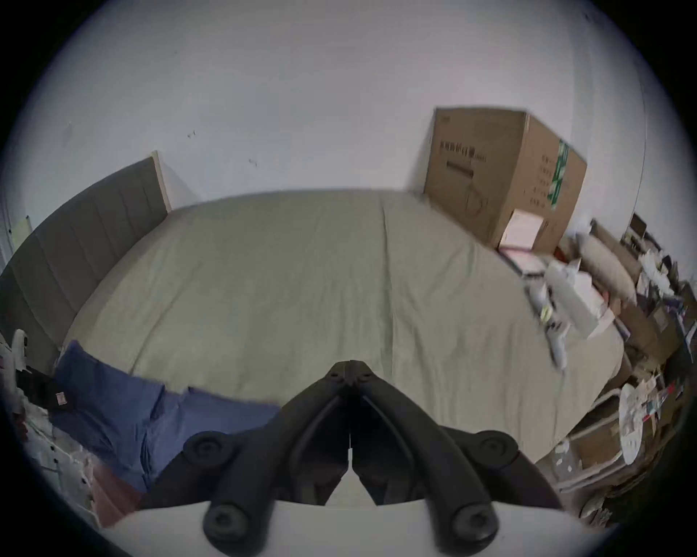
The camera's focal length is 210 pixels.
Of the spot at (325, 304) and the spot at (422, 221), which is a longer way from the camera? Answer in a sentence. Between the spot at (422, 221) and the spot at (325, 304), the one that lies farther from the camera is the spot at (422, 221).
Now find how far the spot at (325, 304) is from the spot at (423, 337). Answer in a sentence. The straight-line distance between the spot at (423, 337) and the spot at (325, 304) is 18.8 cm.
What's the distance from my viewpoint to the spot at (224, 264)? Answer in a sentence. The camera sees the spot at (224, 264) at a depth of 47.0 cm.
